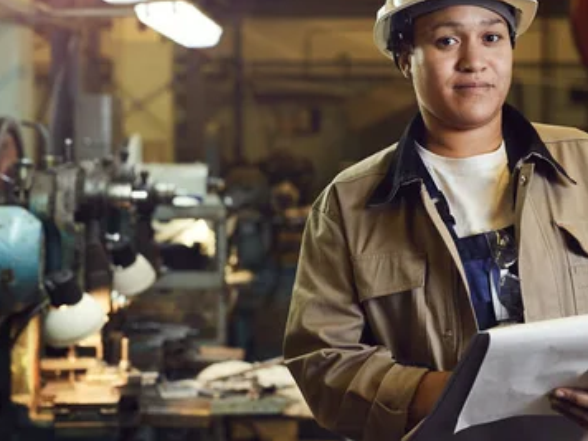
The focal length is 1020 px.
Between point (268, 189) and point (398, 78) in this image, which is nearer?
point (268, 189)

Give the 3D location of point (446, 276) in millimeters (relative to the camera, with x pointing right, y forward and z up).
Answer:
(198, 1319, -73)

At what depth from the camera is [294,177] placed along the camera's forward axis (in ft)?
22.2

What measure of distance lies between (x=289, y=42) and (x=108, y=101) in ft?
20.9

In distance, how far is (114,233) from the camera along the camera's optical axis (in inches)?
112

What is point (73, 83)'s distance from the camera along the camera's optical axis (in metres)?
4.62

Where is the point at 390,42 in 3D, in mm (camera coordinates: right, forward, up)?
(145, 1526, 269)

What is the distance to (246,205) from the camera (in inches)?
235

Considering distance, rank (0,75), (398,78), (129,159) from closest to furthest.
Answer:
(129,159)
(0,75)
(398,78)

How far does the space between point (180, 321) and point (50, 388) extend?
1.37 m

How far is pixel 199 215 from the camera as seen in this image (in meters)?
3.93

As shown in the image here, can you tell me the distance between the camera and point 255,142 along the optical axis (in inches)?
421

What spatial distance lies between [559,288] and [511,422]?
0.62 feet

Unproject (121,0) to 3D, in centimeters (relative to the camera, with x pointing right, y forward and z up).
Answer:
(-43, 259, 55)

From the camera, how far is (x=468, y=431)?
127 cm

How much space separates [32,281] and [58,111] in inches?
92.5

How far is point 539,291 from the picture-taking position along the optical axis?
1301 mm

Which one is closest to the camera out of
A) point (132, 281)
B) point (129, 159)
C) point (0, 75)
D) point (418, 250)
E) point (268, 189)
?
point (418, 250)

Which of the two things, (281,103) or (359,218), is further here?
(281,103)

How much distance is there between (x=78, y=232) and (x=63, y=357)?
0.50 meters

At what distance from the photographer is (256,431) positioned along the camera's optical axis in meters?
3.77

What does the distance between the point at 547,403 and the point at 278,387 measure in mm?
1645

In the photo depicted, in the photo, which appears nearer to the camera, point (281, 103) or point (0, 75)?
point (0, 75)
